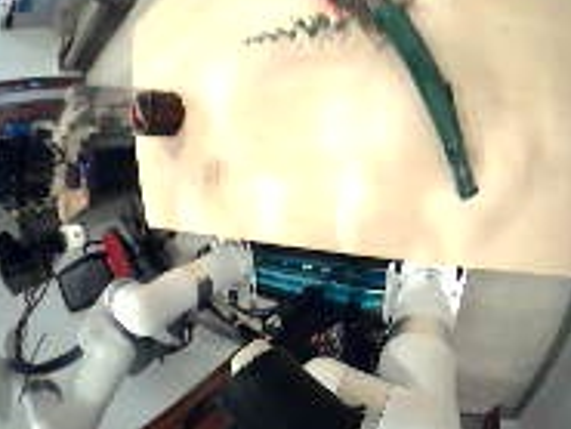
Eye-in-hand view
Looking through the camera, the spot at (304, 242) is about 422 millimetres away.
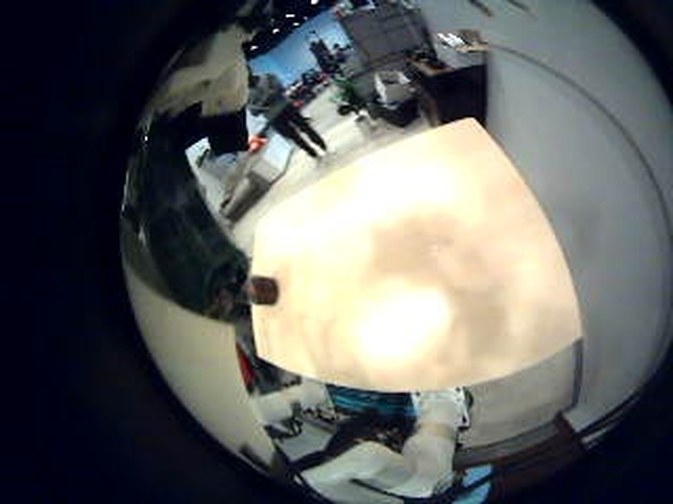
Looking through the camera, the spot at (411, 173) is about 486 millimetres away.
